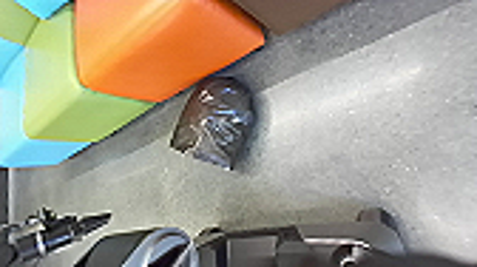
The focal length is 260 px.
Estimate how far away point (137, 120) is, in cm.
142.7
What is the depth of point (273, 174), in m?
0.91
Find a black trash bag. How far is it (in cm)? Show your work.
Location: (214, 126)
Endpoints: (199, 157), (237, 80)
Span in pixels = sqrt((237 - 199)**2 + (157 - 80)**2) = 86 px
Real span ~ 29.5 cm
Depth = focal length * real span / span in pixels = 260 * 29.5 / 86 = 89.2 cm
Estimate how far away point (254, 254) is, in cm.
68.2
